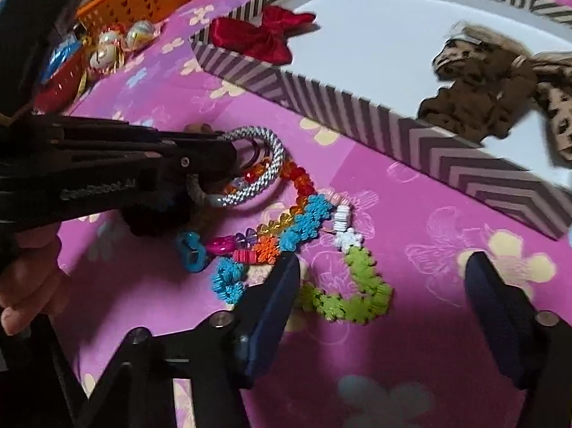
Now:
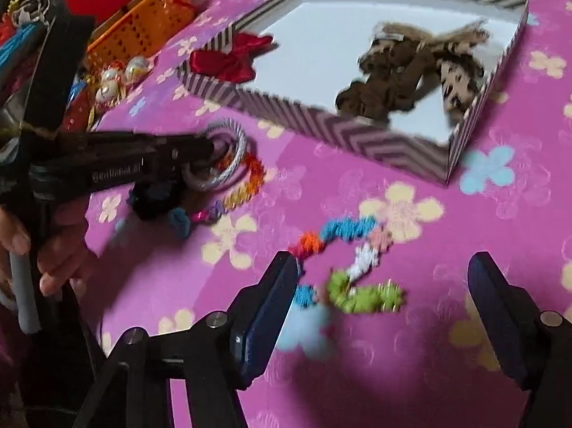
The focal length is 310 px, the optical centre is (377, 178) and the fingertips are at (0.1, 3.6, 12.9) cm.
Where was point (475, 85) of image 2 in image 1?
out of view
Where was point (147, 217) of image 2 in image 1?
[142, 231]
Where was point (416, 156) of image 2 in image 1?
[543, 205]
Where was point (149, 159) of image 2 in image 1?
[150, 168]
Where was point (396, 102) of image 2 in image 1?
[496, 125]
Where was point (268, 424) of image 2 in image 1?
out of view
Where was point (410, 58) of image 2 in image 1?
[506, 72]
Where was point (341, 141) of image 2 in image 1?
[430, 166]
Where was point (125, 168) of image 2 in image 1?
[112, 183]
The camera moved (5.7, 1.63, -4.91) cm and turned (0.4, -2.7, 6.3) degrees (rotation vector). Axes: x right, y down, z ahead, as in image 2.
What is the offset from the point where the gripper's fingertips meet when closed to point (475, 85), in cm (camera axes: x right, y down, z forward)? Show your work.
In image 1: out of view, so can't triangulate
Depth by eye ≈ 17.4 cm
Right of the camera ≈ 5.9 cm
Down from the camera ≈ -5.6 cm
From the fingertips = (right, down, depth) − fingertips = (5.9, -5.6, 17.4) − (0.1, 3.6, 12.9) = (5.8, -9.2, 4.5) cm
Is that point where the fingertips would close? no
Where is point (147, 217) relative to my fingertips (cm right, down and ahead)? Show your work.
In image 1: (142, 231)
Lens distortion: too large to triangulate
Depth by eye ≈ 20.1 cm
Right of the camera ≈ -18.9 cm
Down from the camera ≈ 3.1 cm
From the fingertips = (right, down, depth) − fingertips = (-18.9, 3.1, 20.1) − (0.1, 3.6, 12.9) = (-19.0, -0.5, 7.2) cm
Is that point where the fingertips would close? no
